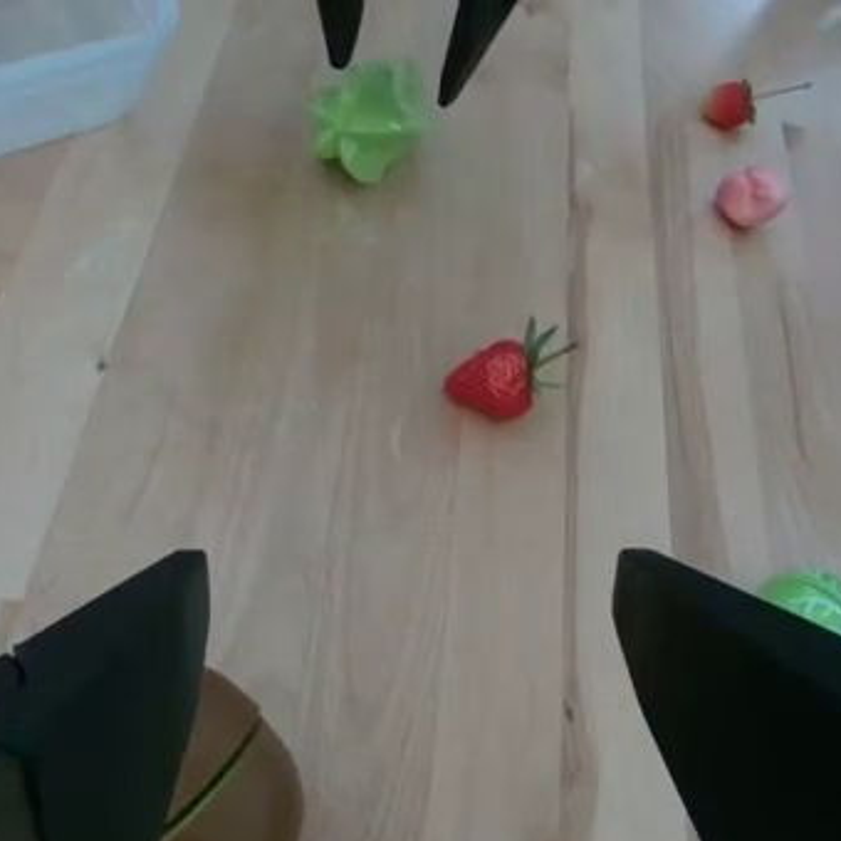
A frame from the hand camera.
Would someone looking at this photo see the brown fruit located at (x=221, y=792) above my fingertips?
no
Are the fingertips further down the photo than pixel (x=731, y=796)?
no
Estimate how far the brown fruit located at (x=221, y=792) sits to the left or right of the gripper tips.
left by 4.2 centimetres
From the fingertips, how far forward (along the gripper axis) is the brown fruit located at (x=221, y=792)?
about 6.5 centimetres
